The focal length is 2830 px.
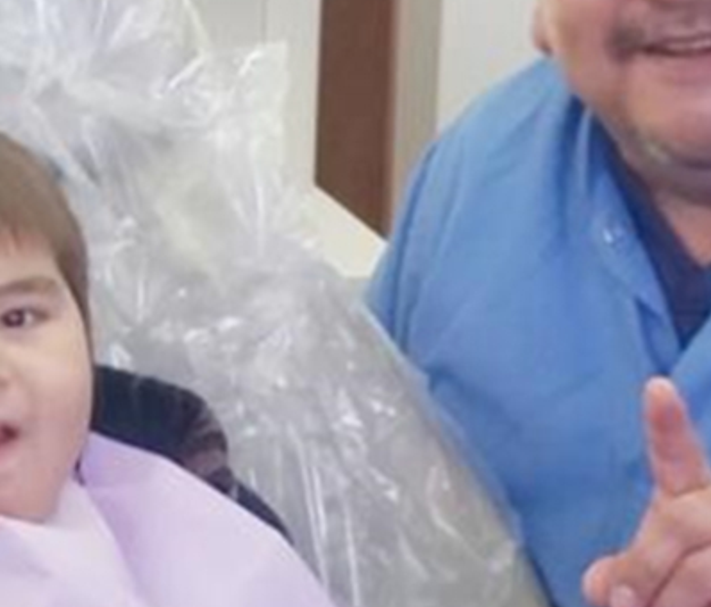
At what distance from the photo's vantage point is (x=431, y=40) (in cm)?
353

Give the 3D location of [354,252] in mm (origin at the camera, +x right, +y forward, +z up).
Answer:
(-1, 2401, 43)

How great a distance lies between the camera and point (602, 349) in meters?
1.71

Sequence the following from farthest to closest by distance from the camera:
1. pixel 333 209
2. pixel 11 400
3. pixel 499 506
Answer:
pixel 333 209 > pixel 499 506 > pixel 11 400

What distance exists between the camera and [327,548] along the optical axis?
1.72 meters

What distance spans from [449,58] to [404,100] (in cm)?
24

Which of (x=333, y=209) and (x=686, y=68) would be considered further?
(x=333, y=209)

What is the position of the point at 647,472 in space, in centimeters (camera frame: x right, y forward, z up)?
(17, 168, -10)

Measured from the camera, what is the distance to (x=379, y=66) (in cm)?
382

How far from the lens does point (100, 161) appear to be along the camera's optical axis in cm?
174

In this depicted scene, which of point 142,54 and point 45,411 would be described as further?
point 142,54

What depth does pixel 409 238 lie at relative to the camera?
1.87 metres

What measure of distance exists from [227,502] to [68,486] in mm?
100

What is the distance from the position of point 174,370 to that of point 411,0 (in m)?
1.93

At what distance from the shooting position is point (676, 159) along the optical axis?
168cm

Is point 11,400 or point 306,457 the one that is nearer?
point 11,400

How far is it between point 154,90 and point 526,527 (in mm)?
358

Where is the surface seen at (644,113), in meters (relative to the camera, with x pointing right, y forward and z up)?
(0.17, 1.68, 0.11)

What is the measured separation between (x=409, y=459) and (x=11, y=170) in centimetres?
33

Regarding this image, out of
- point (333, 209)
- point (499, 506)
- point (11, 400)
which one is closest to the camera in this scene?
point (11, 400)

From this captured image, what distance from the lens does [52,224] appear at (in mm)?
1559

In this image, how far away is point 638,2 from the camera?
5.45 feet

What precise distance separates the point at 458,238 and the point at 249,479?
0.21 metres
